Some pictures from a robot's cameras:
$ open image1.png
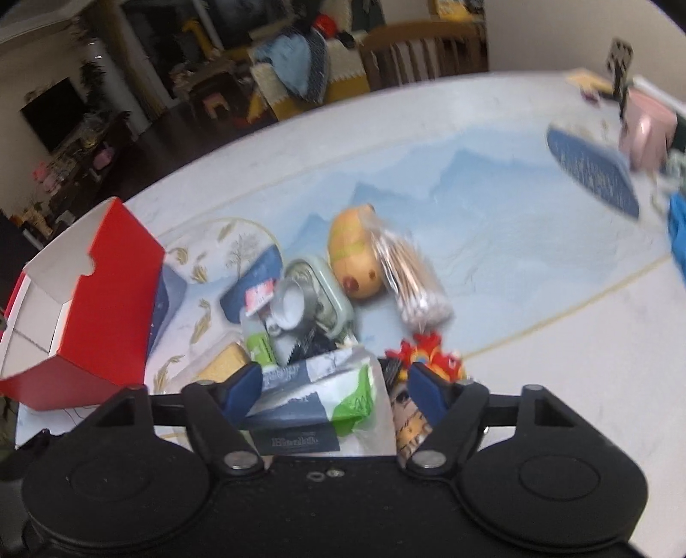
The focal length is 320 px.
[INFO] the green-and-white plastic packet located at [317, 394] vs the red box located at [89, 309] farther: The red box.
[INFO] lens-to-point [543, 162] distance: 11.8 in.
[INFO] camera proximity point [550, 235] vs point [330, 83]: Point [550, 235].
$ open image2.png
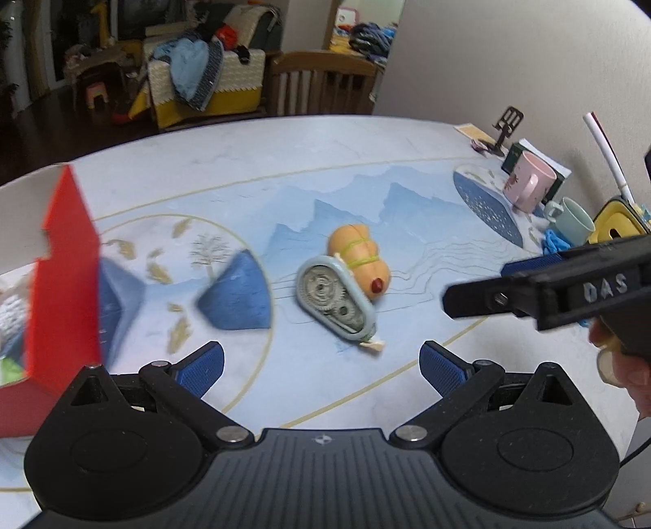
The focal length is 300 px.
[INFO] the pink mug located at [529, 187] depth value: 16.4 in.
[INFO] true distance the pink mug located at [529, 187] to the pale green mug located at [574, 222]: 4.0 in.
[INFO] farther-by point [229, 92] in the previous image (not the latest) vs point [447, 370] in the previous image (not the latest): 100.4 in.
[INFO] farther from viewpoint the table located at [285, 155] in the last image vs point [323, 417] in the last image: The table located at [285, 155] in the last image.
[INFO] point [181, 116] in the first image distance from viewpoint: 126.3 in.
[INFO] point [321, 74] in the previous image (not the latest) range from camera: 56.3 in.
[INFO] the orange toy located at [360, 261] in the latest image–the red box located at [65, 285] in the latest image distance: 9.8 in.
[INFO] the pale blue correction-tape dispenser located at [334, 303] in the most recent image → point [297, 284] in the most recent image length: 1.5 in.
